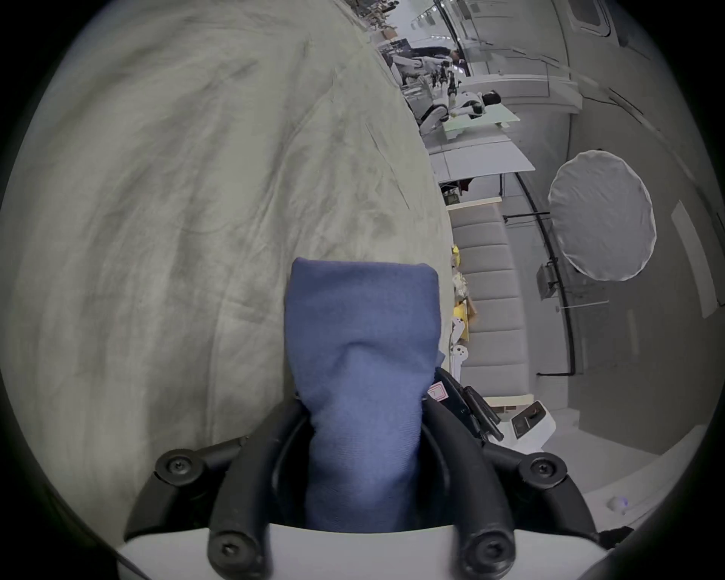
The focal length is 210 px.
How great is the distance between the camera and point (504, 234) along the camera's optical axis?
1.026 metres

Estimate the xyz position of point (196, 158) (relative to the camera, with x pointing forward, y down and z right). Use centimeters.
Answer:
(6.5, -5.9, -7.4)

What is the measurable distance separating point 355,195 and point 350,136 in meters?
0.077

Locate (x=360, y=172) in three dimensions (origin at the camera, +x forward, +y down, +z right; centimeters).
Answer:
(21.8, -13.2, -0.3)

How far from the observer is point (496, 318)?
90.5cm

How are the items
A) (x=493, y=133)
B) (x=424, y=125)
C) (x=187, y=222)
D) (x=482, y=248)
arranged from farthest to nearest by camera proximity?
(x=493, y=133), (x=424, y=125), (x=482, y=248), (x=187, y=222)

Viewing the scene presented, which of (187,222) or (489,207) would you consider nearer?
(187,222)

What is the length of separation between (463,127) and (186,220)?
13.682 ft

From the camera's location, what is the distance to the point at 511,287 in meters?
0.915

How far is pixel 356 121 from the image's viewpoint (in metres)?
0.222

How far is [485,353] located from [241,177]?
3.479 ft

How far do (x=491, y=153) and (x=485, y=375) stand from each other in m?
3.186

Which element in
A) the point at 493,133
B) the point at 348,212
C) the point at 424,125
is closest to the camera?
the point at 348,212

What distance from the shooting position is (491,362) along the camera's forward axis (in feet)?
2.754

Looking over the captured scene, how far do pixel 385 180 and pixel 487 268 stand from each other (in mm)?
948

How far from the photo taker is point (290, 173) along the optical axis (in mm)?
123

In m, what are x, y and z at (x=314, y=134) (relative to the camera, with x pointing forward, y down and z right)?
(0.145, -0.130, -0.040)

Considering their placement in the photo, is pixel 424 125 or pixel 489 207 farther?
pixel 424 125

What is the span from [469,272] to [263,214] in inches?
44.57

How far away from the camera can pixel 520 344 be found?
0.801 metres

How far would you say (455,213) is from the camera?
48.64 inches

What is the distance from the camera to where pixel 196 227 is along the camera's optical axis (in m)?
0.070

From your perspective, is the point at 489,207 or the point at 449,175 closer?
the point at 489,207
